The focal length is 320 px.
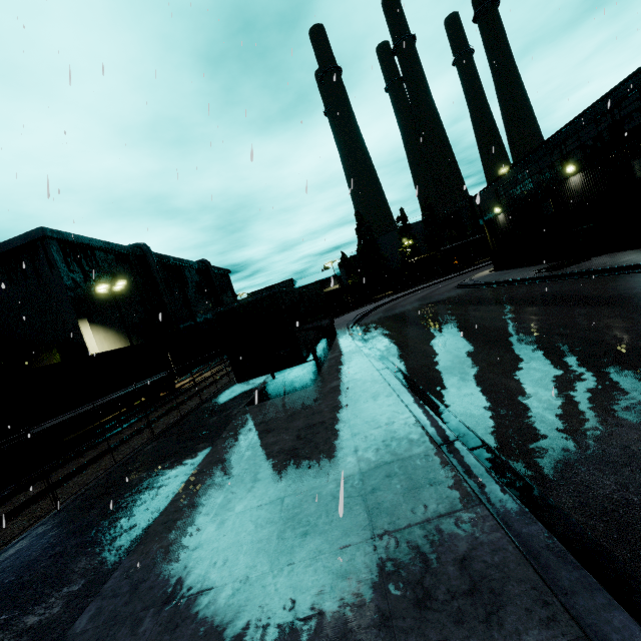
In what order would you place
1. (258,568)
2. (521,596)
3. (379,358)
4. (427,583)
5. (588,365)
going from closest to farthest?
(521,596), (427,583), (258,568), (588,365), (379,358)

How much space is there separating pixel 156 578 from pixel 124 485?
5407 millimetres

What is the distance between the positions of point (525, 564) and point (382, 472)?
7.24 feet

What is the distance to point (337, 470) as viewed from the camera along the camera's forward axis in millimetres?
5254

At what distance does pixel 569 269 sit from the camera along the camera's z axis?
17703 millimetres

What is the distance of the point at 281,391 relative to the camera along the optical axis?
12.3 meters

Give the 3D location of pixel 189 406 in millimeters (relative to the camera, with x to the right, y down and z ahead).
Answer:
(-6538, 4283, 16031)

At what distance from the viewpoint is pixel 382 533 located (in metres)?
3.60

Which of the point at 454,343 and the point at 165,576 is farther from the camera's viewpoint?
the point at 454,343

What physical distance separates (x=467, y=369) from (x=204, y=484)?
6925 millimetres

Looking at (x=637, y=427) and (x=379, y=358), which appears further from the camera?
(x=379, y=358)

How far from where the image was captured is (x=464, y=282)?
3178 centimetres

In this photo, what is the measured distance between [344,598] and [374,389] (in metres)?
5.94

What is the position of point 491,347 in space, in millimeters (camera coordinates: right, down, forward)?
(5216, 811, 9789)

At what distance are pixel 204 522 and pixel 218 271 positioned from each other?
60.9 m

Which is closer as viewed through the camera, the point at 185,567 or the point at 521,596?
the point at 521,596

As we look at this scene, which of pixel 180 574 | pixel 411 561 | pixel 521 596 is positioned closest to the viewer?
pixel 521 596

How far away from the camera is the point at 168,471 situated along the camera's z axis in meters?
8.75

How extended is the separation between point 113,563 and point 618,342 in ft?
36.0

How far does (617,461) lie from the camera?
383 cm

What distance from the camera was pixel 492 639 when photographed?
2285 millimetres

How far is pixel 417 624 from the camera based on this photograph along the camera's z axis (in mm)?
2551

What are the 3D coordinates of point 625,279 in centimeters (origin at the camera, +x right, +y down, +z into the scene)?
(1177, -157, 1237)
